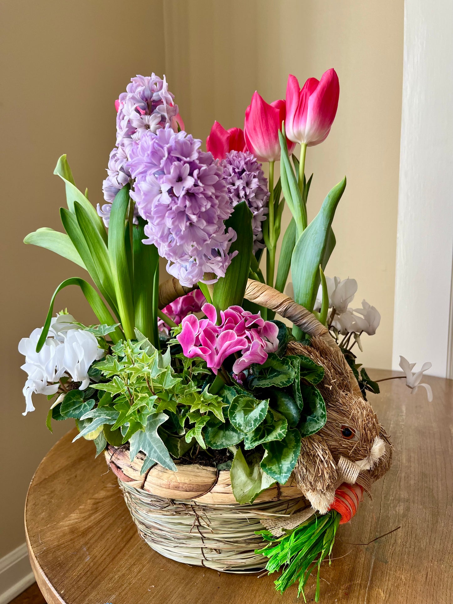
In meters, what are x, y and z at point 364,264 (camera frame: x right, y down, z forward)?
(0.41, -0.11, 1.40)

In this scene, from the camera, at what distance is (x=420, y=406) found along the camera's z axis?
0.96m

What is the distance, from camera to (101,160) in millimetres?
1363

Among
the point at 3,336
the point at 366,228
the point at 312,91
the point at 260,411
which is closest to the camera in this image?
the point at 260,411

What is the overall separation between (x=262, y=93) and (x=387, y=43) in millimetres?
376

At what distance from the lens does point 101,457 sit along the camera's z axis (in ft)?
2.43

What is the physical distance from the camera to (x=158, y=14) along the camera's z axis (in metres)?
1.53

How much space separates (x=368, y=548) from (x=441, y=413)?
0.48 meters

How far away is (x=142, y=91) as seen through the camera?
1.42 feet

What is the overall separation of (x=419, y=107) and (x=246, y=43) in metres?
0.58

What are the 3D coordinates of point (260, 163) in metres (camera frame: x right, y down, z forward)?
(0.05, -0.18, 0.62)

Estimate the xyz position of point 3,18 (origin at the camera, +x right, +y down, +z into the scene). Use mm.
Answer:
(-493, -626, 1034)

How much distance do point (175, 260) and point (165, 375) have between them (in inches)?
4.3

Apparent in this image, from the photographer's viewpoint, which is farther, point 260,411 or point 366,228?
point 366,228

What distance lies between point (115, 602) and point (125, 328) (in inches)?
10.6

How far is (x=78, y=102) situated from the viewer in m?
1.25

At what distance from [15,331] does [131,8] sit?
103cm

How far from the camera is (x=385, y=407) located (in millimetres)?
955

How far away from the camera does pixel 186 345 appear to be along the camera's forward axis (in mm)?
419

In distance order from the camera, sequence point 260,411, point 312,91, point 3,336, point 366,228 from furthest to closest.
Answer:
point 366,228 > point 3,336 > point 312,91 > point 260,411

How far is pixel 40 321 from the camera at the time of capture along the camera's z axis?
1192 mm

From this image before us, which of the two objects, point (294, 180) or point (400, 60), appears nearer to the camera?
point (294, 180)

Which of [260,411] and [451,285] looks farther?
[451,285]
